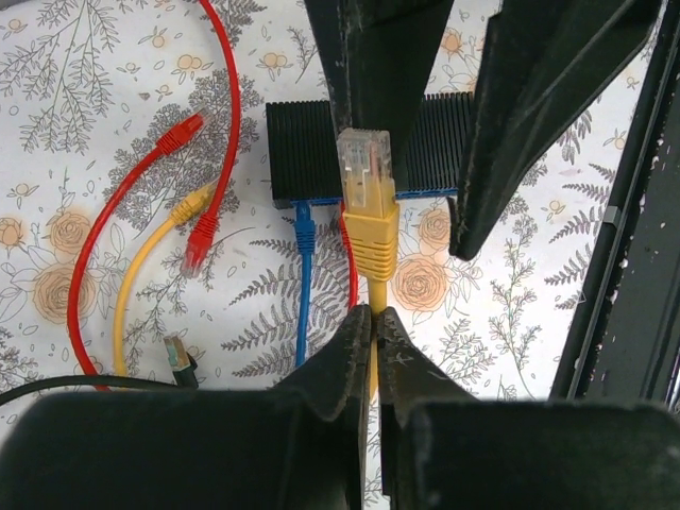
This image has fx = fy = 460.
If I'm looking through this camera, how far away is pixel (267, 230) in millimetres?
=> It's about 322 mm away.
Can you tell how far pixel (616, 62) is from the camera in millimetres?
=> Approximately 112 mm.
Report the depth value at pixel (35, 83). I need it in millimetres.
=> Looks like 333 mm.
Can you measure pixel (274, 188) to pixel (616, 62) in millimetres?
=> Close to 217 mm.
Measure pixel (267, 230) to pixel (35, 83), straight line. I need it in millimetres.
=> It's about 189 mm.
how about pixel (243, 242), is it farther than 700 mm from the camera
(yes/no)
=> no
